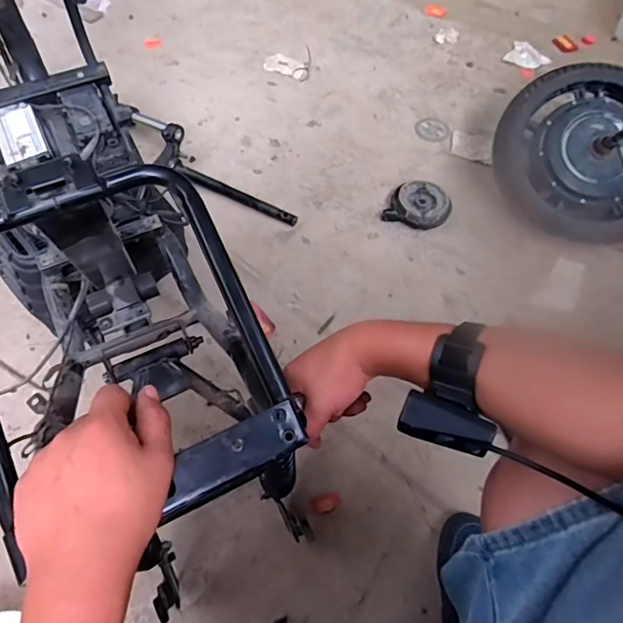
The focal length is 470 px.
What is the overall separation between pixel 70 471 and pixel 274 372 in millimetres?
156

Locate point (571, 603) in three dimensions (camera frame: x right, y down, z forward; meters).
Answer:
(0.196, 0.221, 0.382)

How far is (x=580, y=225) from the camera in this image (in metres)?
1.11

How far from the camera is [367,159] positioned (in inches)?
47.99

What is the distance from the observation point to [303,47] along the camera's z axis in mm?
1425

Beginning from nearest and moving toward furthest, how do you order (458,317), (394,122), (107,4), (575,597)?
(575,597) < (458,317) < (394,122) < (107,4)

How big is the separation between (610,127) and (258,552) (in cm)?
115.3

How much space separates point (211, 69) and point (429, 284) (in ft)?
3.05

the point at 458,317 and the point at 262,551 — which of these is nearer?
the point at 262,551

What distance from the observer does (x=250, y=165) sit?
1159 millimetres

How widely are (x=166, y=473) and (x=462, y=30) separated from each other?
1.77 meters

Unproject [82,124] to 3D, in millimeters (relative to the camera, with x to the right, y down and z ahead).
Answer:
(-385, -314, 754)

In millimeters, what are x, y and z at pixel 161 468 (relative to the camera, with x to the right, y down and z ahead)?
(-97, 100, 298)

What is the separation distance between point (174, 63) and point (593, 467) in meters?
1.49

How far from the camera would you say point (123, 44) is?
4.707 ft

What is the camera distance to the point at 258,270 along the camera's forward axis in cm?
100.6

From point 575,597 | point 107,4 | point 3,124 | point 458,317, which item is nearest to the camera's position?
point 575,597

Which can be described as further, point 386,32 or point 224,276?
point 386,32

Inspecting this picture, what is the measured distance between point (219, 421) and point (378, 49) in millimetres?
1297

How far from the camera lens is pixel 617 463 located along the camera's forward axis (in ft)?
1.13

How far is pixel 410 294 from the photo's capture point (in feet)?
3.34

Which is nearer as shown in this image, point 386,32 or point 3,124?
point 3,124

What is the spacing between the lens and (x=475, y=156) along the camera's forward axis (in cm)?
124.6
